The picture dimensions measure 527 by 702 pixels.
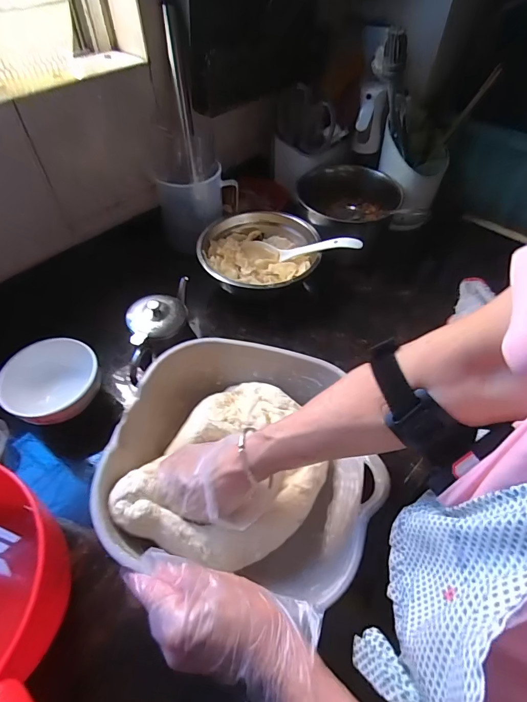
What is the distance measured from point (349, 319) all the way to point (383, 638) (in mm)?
427

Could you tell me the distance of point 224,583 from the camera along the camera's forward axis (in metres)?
0.292

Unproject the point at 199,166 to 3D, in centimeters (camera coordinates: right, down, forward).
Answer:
(-10.0, -29.0, 62.0)

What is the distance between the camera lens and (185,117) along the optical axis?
23.24 inches

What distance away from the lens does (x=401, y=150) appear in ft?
2.190

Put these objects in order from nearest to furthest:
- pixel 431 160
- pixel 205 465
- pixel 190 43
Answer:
1. pixel 205 465
2. pixel 190 43
3. pixel 431 160

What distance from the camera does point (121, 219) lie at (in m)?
0.661

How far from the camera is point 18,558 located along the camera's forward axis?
17.22 inches

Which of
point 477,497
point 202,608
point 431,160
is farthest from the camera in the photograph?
point 431,160

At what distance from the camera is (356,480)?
38.1cm

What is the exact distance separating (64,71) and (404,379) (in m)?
0.569

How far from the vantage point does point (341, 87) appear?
0.621m

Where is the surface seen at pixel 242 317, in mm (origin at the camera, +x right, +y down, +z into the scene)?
(-33, -53, 610)

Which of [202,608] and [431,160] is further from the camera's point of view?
[431,160]

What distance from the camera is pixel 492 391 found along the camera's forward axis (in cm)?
24.7

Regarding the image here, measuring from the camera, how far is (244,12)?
568 millimetres

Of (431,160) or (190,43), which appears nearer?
(190,43)

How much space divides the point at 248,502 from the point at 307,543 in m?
0.098

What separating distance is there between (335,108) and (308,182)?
11.8 centimetres

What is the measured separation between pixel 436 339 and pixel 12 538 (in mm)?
491

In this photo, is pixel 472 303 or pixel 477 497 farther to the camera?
pixel 472 303

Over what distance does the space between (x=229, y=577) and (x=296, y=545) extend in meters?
0.157

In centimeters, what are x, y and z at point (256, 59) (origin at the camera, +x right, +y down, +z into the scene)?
(-1.2, -46.2, 62.4)
